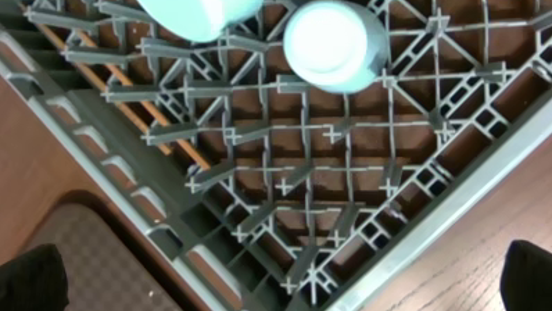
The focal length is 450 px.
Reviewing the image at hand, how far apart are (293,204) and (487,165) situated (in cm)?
16.9

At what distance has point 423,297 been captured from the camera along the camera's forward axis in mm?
413

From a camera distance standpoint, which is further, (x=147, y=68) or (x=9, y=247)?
(x=9, y=247)

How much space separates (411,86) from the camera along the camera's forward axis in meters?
0.378

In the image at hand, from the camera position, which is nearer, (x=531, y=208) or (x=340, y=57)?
(x=340, y=57)

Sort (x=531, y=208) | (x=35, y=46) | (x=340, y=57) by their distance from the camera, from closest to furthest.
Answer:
1. (x=340, y=57)
2. (x=531, y=208)
3. (x=35, y=46)

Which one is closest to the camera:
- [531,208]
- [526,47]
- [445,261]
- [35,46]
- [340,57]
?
[340,57]

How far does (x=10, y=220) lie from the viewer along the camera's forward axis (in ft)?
1.787

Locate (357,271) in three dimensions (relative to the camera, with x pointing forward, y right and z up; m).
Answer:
(0.412, 0.072, -0.102)

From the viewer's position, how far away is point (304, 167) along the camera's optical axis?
0.411 m

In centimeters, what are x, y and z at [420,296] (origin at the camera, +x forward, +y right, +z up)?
(41.3, 12.9, -12.5)

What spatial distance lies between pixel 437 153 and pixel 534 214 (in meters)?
0.095

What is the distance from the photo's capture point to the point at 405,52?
0.368m

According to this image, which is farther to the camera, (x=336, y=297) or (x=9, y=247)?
(x=9, y=247)

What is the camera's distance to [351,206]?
0.405m

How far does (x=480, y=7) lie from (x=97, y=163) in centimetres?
34.2

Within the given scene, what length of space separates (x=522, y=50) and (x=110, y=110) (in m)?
0.376

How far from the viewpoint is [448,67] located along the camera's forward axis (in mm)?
368

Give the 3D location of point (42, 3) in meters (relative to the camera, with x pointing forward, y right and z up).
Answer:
(0.471, -0.253, 0.164)

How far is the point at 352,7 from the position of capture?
11.63 inches

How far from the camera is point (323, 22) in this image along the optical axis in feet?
0.958

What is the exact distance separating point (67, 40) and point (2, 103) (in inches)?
5.25

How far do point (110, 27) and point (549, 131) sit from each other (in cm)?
41.3
